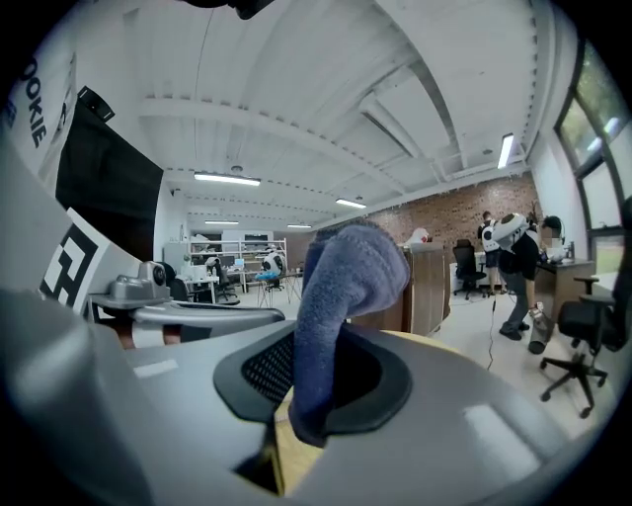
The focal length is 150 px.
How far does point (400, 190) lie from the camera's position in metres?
3.668

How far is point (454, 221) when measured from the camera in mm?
2846

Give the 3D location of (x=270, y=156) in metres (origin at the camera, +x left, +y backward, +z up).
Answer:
(0.873, -2.418, 1.685)

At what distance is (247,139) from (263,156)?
483 millimetres

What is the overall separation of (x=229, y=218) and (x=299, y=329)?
19.522 ft

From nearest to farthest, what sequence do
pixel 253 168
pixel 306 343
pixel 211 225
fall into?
pixel 306 343, pixel 253 168, pixel 211 225

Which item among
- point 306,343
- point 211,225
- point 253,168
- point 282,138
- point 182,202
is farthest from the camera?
point 211,225

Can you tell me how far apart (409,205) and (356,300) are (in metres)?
4.763

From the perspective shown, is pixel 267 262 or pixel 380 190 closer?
pixel 267 262

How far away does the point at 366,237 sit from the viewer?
0.304 feet

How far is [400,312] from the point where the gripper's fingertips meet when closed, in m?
1.177

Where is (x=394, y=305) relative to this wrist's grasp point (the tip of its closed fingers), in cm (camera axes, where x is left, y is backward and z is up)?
(-56.0, -85.5, -36.1)

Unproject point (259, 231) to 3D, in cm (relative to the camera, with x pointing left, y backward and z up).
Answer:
(215.4, -526.1, 61.0)

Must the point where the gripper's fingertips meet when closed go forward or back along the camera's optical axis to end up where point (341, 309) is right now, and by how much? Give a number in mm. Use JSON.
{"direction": "back", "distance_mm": 32}

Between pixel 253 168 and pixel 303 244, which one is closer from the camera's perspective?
pixel 253 168

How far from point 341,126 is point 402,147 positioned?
100.5cm

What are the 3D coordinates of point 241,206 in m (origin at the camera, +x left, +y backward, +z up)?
(2.462, -4.415, 1.366)

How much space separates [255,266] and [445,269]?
5.126 metres

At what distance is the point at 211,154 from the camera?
202.9 cm

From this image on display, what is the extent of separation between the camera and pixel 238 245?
4953 millimetres

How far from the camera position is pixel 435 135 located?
57.40 inches

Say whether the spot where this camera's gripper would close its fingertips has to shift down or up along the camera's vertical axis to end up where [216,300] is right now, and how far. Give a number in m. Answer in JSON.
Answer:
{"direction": "down", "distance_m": 1.058}

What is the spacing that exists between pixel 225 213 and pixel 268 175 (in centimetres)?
290.3

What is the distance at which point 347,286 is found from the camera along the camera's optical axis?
7.8 centimetres

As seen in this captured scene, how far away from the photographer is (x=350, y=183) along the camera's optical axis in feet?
11.903

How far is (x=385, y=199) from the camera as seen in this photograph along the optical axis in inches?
175.84
